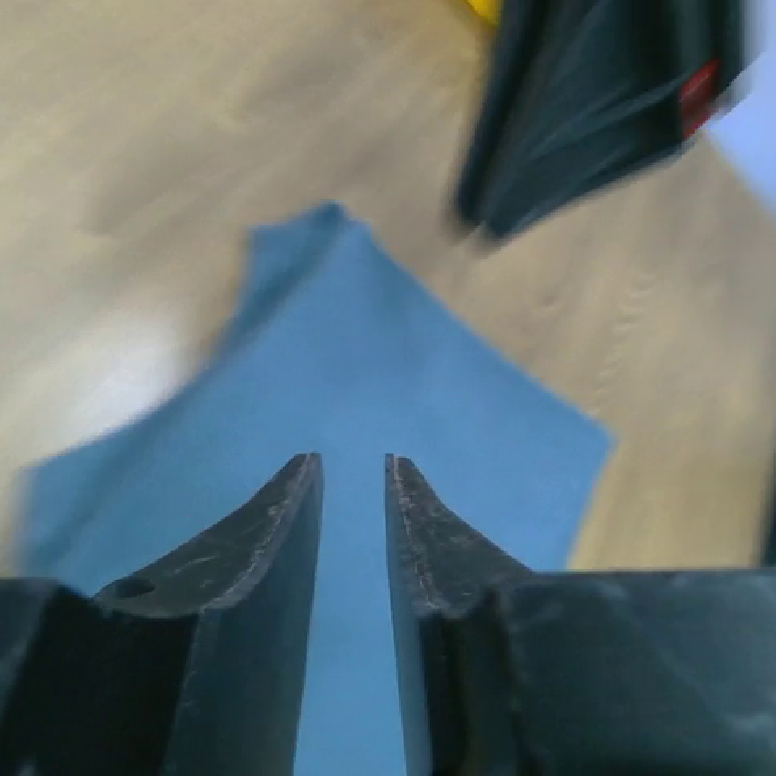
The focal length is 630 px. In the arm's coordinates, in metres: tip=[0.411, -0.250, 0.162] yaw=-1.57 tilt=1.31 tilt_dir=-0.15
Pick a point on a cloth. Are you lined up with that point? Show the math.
Cloth: pixel (341, 362)
Going straight down, the gripper lands at: (201, 546)
Offset right in the picture ≈ 0.062 m
Offset up in the picture ≈ 0.097 m
Picture right, in the arm's axes = (cos(yaw), sin(yaw)) = (cos(-1.57), sin(-1.57)) = (0.001, -1.000)
Picture up, in the arm's axes = (-sin(yaw), cos(yaw)) = (1.000, 0.001)
Move = offset right · picture right + offset up · picture up = 0.062 · (0.001, -1.000) + 0.097 · (1.000, 0.001) = (0.097, -0.062) m
Goal = tip + move = (0.411, -0.250) + (0.097, -0.062) = (0.508, -0.312) m
Length of the move = √(0.097² + (-0.062)²) = 0.115 m
Lined up (within 0.02 m)? 0.115 ≥ 0.02, so no
